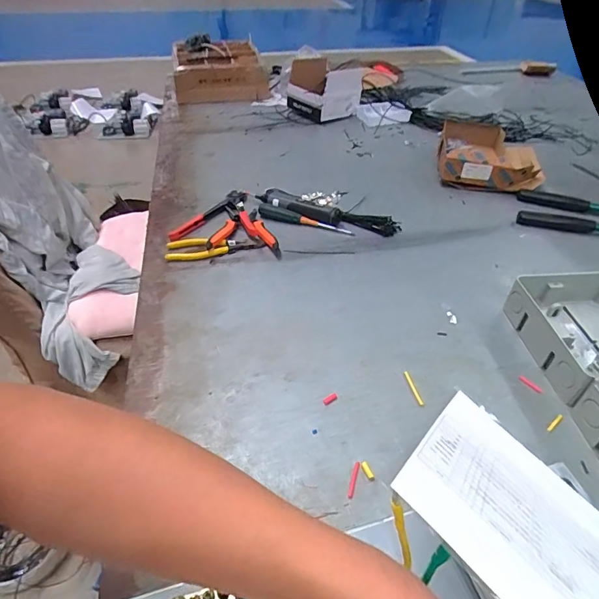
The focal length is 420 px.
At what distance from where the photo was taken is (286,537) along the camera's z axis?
8.82 inches

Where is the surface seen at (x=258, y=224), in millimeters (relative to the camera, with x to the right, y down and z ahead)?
(-73, -134, 746)

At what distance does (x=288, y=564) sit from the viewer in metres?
0.21

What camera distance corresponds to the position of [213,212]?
0.79 meters

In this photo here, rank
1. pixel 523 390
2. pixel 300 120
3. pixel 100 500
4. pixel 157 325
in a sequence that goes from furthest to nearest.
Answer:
pixel 300 120
pixel 157 325
pixel 523 390
pixel 100 500

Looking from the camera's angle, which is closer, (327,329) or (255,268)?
(327,329)

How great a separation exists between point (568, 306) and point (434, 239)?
9.45 inches

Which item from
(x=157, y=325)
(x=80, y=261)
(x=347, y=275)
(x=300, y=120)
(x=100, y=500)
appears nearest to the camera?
(x=100, y=500)

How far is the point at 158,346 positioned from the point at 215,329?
7.7cm

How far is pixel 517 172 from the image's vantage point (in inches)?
33.63

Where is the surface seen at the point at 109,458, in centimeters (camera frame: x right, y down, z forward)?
(-10.3, 8.6, 22.6)

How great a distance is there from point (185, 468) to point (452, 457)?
220 millimetres

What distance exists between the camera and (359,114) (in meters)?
1.20

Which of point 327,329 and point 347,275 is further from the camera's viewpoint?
point 347,275

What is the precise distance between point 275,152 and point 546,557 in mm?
917

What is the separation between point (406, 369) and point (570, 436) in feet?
0.62

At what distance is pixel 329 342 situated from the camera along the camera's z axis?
22.10 inches

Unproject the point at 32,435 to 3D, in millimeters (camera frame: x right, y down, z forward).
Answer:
(-144, 73, 226)

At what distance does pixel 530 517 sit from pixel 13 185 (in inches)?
35.47

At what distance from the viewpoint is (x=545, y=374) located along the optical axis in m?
0.53

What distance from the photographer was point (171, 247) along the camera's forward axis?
70.3 cm

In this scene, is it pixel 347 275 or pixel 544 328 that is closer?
pixel 544 328

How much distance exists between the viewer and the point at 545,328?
1.746 feet
